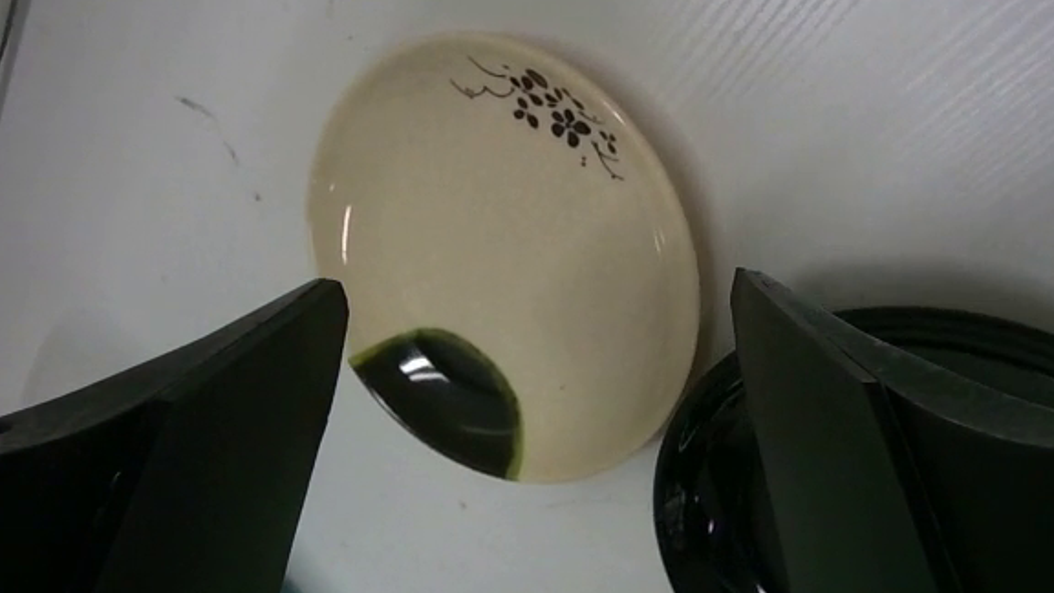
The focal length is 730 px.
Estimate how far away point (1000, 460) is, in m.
0.059
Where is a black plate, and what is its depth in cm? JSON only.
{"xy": [707, 524], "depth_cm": 22.0}
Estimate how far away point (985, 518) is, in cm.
6.1
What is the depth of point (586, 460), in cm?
24.0
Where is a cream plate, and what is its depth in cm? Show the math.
Location: (505, 247)
Opposite edges: (434, 39), (580, 478)
Span in pixels = sqrt((580 - 434)^2 + (478 - 39)^2) = 463 px
Physical span: about 15.1 cm
Depth = focal length * physical span / span in pixels = 730 * 15.1 / 463 = 23.8 cm
